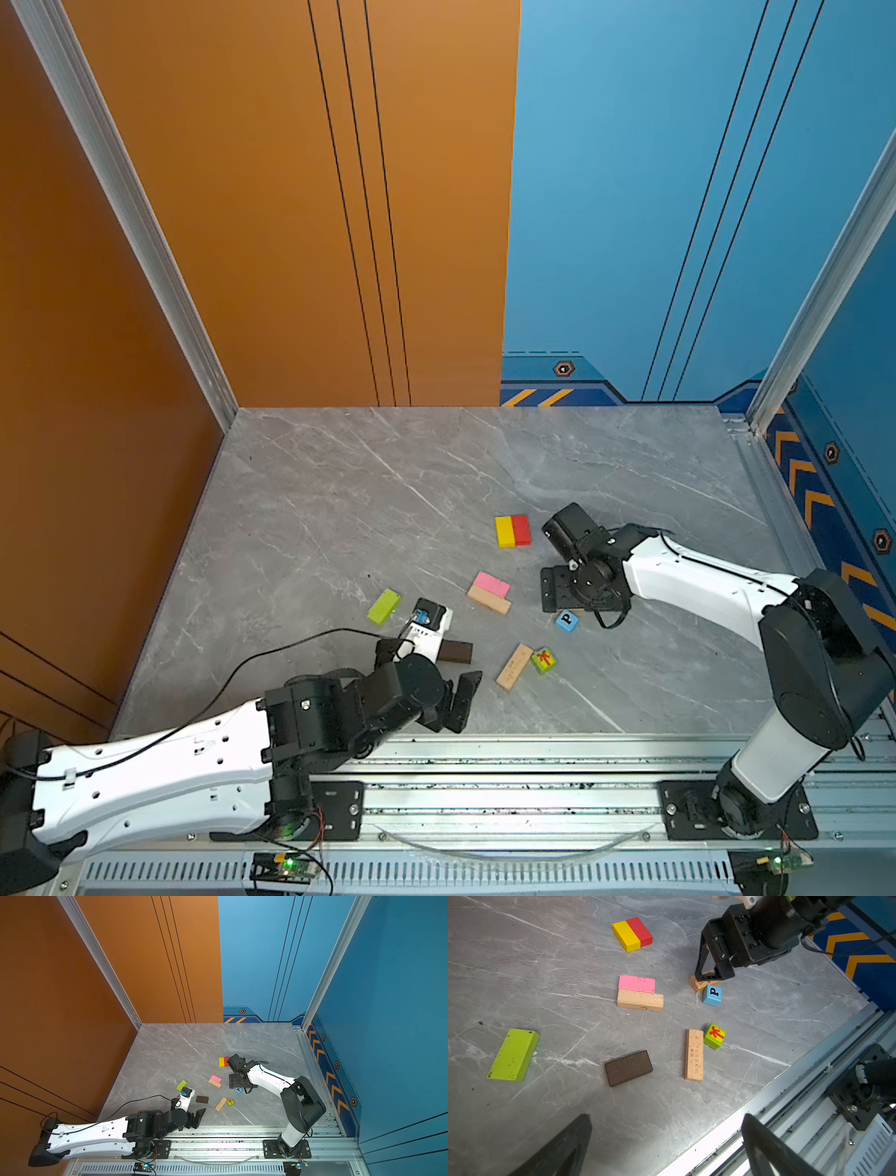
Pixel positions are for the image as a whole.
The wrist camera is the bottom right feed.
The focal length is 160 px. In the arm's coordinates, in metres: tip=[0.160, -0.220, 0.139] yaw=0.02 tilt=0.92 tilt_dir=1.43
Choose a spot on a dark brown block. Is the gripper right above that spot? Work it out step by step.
Dark brown block: at (628, 1068)
Spot straight below the gripper: (645, 1117)
Gap right in the picture ≈ -0.027 m
Gap up in the picture ≈ 0.058 m
Picture right, in the arm's axes = (cos(yaw), sin(yaw)) = (cos(0.02), sin(0.02)) = (1.000, 0.020)
Picture up, in the arm's axes = (-sin(yaw), cos(yaw)) = (-0.020, 1.000)
Move = gap right · picture right + gap up · picture up = -0.027 · (1.000, 0.020) + 0.058 · (-0.020, 1.000) = (-0.028, 0.057) m
Goal = tip + move = (0.160, -0.220) + (-0.028, 0.057) = (0.132, -0.163) m
Distance to move = √((-0.028)² + 0.057²) = 0.064 m
Lined up (within 0.02 m)? 0.064 ≥ 0.02, so no
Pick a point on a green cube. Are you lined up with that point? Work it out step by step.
Green cube: at (714, 1036)
Spot straight below the gripper: (645, 1117)
Gap right in the picture ≈ 0.104 m
Gap up in the picture ≈ 0.109 m
Picture right, in the arm's axes = (cos(yaw), sin(yaw)) = (cos(0.02), sin(0.02)) = (1.000, 0.020)
Picture up, in the arm's axes = (-sin(yaw), cos(yaw)) = (-0.020, 1.000)
Move = gap right · picture right + gap up · picture up = 0.104 · (1.000, 0.020) + 0.109 · (-0.020, 1.000) = (0.102, 0.111) m
Goal = tip + move = (0.160, -0.220) + (0.102, 0.111) = (0.262, -0.109) m
Distance to move = √(0.102² + 0.111²) = 0.151 m
Lined up (within 0.02 m)? 0.151 ≥ 0.02, so no
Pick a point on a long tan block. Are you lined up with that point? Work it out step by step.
Long tan block: at (694, 1054)
Spot straight below the gripper: (645, 1117)
Gap right in the picture ≈ 0.070 m
Gap up in the picture ≈ 0.080 m
Picture right, in the arm's axes = (cos(yaw), sin(yaw)) = (cos(0.02), sin(0.02)) = (1.000, 0.020)
Picture up, in the arm's axes = (-sin(yaw), cos(yaw)) = (-0.020, 1.000)
Move = gap right · picture right + gap up · picture up = 0.070 · (1.000, 0.020) + 0.080 · (-0.020, 1.000) = (0.068, 0.081) m
Goal = tip + move = (0.160, -0.220) + (0.068, 0.081) = (0.228, -0.139) m
Distance to move = √(0.068² + 0.081²) = 0.106 m
Lined up (within 0.02 m)? 0.106 ≥ 0.02, so no
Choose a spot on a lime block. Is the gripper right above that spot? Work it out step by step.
Lime block: at (513, 1054)
Spot straight below the gripper: (645, 1117)
Gap right in the picture ≈ -0.167 m
Gap up in the picture ≈ 0.068 m
Picture right, in the arm's axes = (cos(yaw), sin(yaw)) = (cos(0.02), sin(0.02)) = (1.000, 0.020)
Picture up, in the arm's axes = (-sin(yaw), cos(yaw)) = (-0.020, 1.000)
Move = gap right · picture right + gap up · picture up = -0.167 · (1.000, 0.020) + 0.068 · (-0.020, 1.000) = (-0.168, 0.065) m
Goal = tip + move = (0.160, -0.220) + (-0.168, 0.065) = (-0.008, -0.155) m
Distance to move = √((-0.168)² + 0.065²) = 0.180 m
Lined up (within 0.02 m)? 0.180 ≥ 0.02, so no
